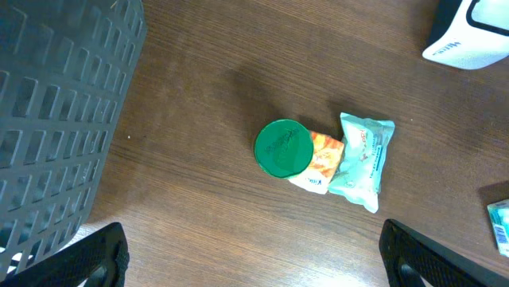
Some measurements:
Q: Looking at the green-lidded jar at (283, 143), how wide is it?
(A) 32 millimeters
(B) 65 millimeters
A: (B) 65 millimeters
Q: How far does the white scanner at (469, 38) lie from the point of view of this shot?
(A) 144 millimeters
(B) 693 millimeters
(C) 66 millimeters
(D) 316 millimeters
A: (D) 316 millimeters
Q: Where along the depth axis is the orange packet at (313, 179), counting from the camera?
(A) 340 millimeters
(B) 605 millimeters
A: (A) 340 millimeters
